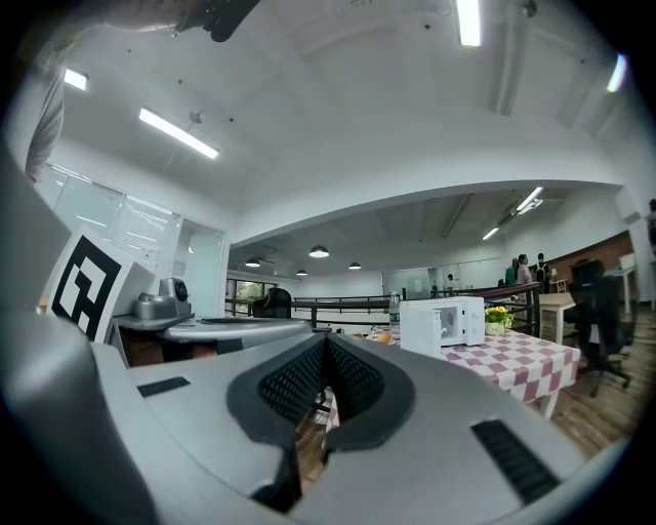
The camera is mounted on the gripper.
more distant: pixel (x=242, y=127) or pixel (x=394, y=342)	Pixel (x=242, y=127)
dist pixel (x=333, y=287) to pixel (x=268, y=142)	18 ft
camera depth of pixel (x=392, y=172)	6 ft
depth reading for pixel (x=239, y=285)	18 ft
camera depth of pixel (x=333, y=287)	22 ft
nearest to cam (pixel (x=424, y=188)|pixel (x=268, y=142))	Pixel (x=424, y=188)
